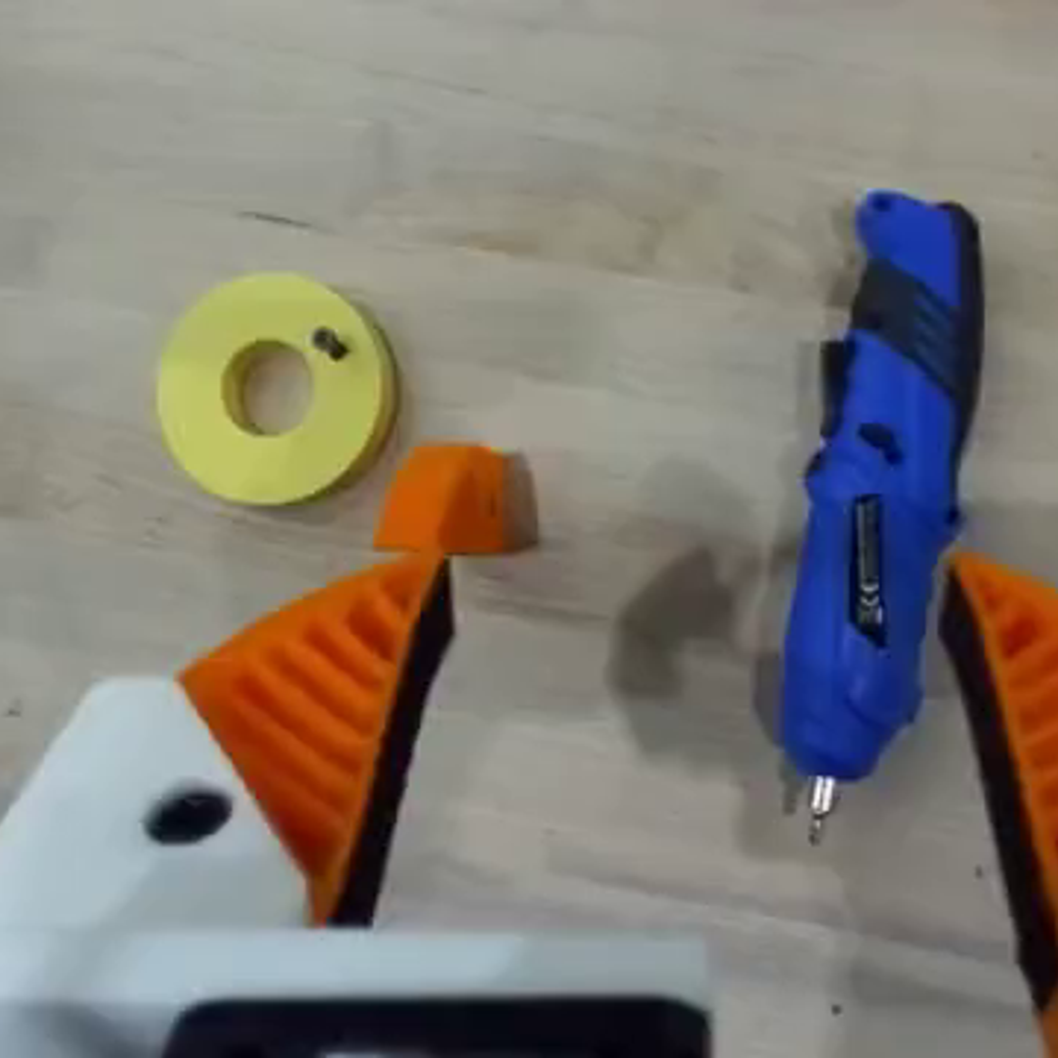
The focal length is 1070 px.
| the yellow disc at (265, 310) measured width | 9 cm |
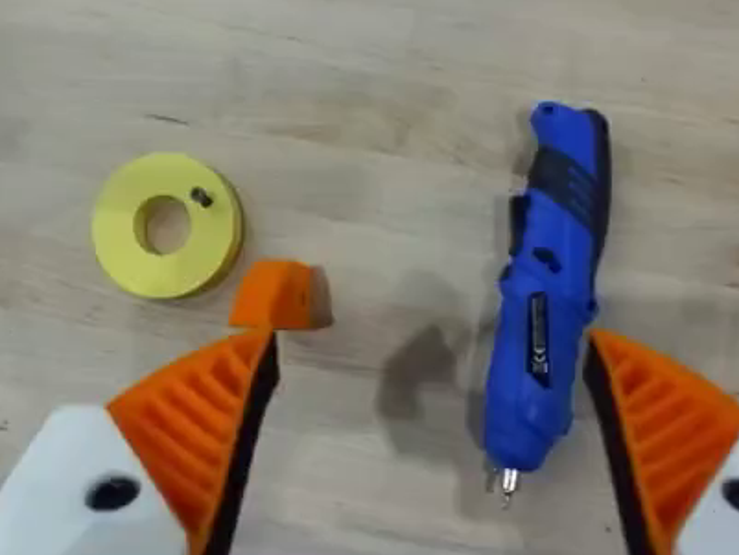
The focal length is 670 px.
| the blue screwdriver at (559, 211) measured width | 5 cm |
